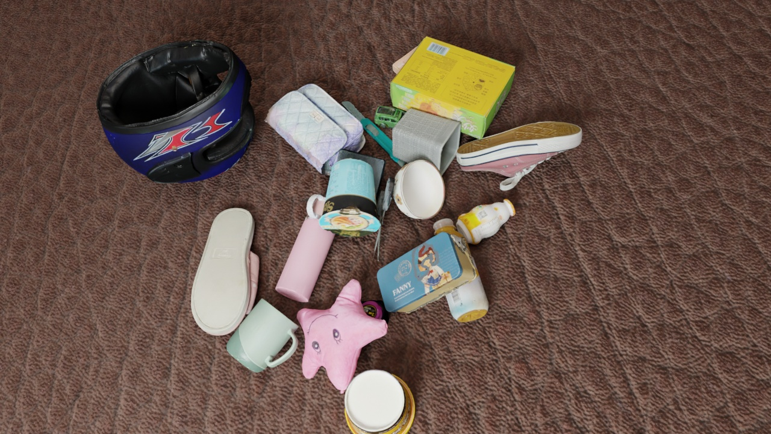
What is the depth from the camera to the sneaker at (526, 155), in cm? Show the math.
Opposite edges: (461, 169), (582, 132)
Physical size parallel to the image plane ≈ 24.7 cm
Apparent size = √((582 - 461)² + (169 - 132)²) = 127 px
Focal length ≈ 550 px
Distance = focal length × physical size / apparent size = 550 × 24.7 / 127 = 107.0 cm
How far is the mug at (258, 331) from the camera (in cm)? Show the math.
Opposite edges: (285, 315), (245, 367)
Physical size parallel to the image plane ≈ 11.4 cm
Apparent size = √((285 - 245)² + (367 - 315)²) = 66 px
Distance = focal length × physical size / apparent size = 550 × 11.4 / 66 = 95.0 cm
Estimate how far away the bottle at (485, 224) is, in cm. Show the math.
Opposite edges: (461, 233), (513, 205)
Physical size parallel to the image plane ≈ 11.1 cm
Apparent size = √((513 - 461)² + (233 - 205)²) = 59 px
Distance = focal length × physical size / apparent size = 550 × 11.1 / 59 = 103.5 cm
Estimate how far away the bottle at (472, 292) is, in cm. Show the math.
Opposite edges: (440, 219), (474, 321)
Physical size parallel to the image plane ≈ 19.4 cm
Apparent size = √((474 - 440)² + (321 - 219)²) = 108 px
Distance = focal length × physical size / apparent size = 550 × 19.4 / 108 = 98.8 cm
